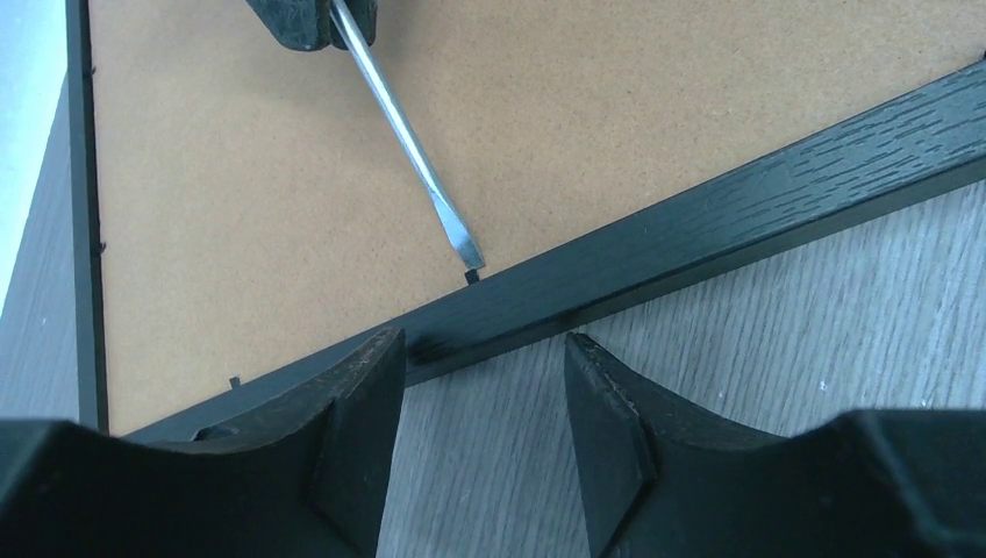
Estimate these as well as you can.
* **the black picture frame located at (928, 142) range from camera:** 10.2 cm
